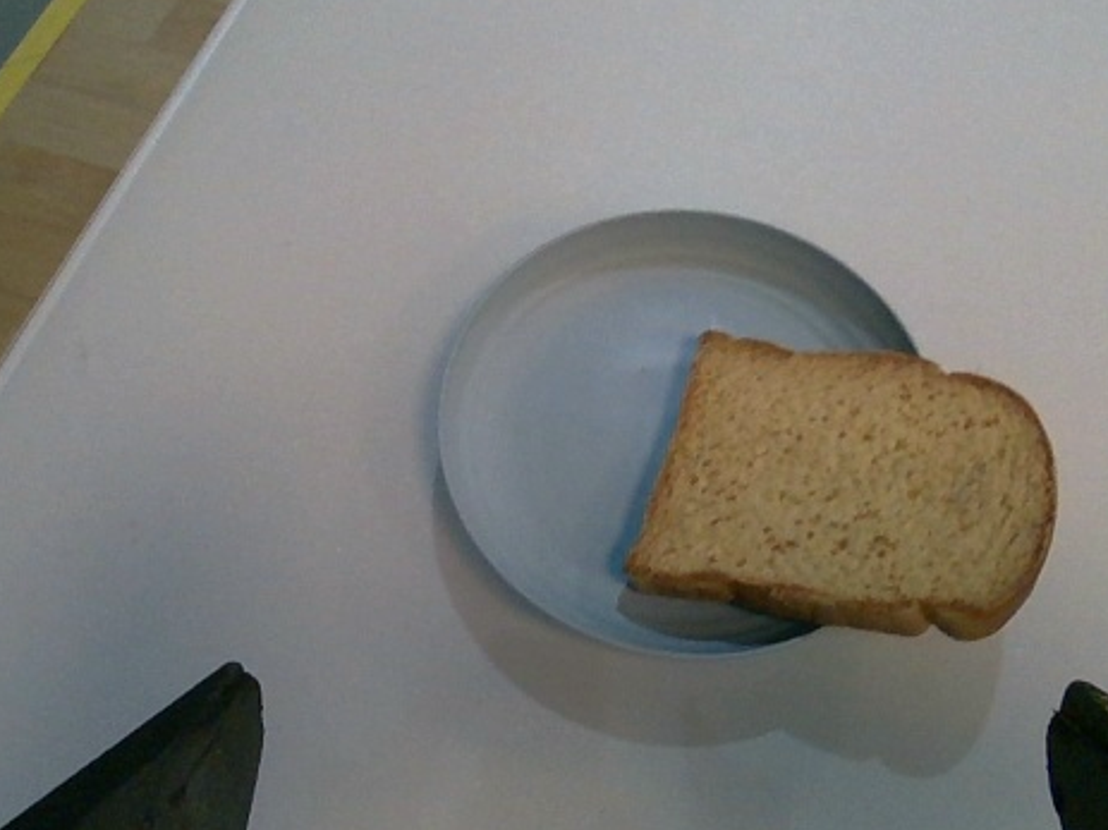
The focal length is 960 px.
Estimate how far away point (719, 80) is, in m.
0.486
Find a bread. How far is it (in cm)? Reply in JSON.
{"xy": [869, 491], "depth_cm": 34.9}
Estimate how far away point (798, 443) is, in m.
0.363
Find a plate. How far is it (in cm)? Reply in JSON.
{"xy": [568, 364], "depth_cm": 40.6}
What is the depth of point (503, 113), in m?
0.480
